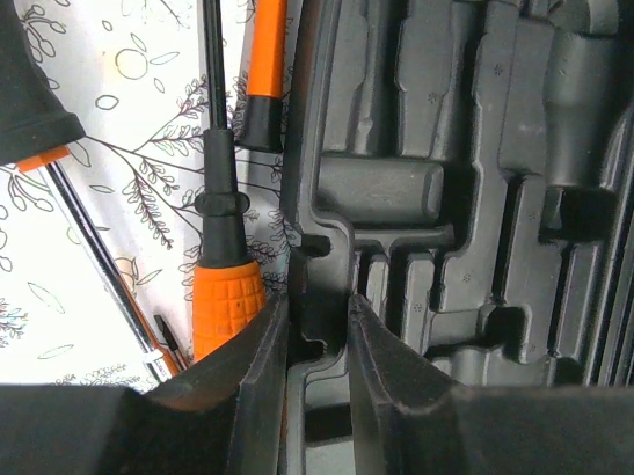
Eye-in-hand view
Depth-wise, of point (317, 16) and point (432, 309), the nearer is point (317, 16).
